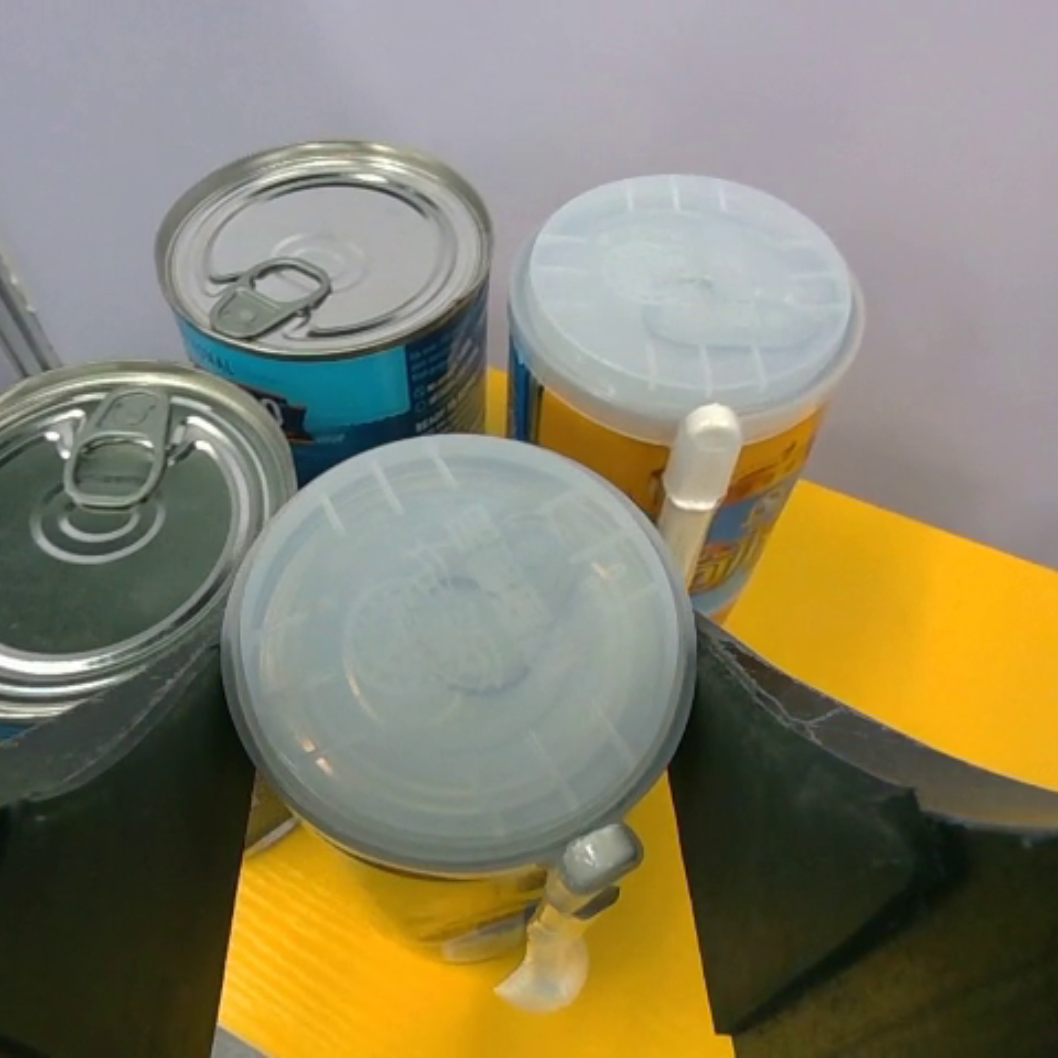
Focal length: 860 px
grip width for the pale lid at pixel [457, 640] (m)	0.062
far object the pale lid at pixel [457, 640] vs the can at pixel [320, 265]	can
